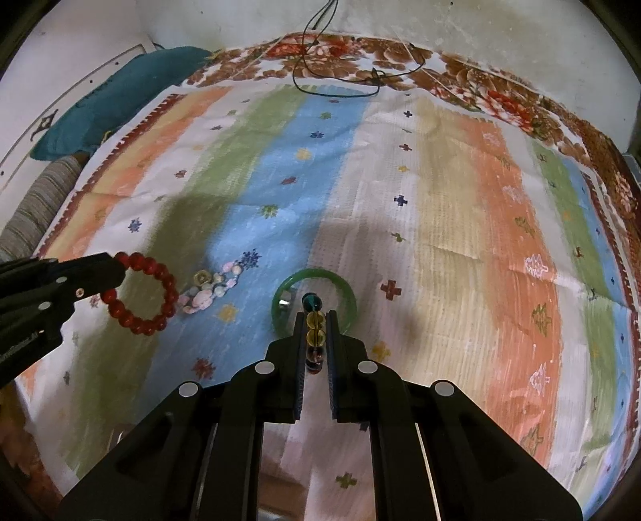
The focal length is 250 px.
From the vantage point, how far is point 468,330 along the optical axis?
18.9 cm

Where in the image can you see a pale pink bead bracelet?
(212, 287)

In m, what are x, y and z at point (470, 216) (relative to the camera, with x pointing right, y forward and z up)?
(0.182, 0.255, 0.055)

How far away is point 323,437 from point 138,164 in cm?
51.7

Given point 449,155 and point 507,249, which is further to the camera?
point 449,155

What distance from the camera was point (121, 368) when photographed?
17.3cm

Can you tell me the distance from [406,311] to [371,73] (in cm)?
59.0

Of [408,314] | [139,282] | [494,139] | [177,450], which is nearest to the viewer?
[177,450]

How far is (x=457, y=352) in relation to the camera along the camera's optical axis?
181 millimetres

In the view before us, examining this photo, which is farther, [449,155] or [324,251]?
[449,155]

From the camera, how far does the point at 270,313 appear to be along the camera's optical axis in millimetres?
211

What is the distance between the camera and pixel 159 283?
0.228 m

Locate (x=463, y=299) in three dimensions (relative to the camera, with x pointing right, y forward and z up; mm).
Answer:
(136, 204, -35)

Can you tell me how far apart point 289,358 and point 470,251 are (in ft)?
0.755

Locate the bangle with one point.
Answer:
(317,273)

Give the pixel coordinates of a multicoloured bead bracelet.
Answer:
(315, 321)

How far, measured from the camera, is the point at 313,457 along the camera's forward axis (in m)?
0.146

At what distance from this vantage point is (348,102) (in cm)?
40.0

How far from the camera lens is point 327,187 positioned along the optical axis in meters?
0.282

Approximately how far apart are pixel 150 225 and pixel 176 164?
0.132 m
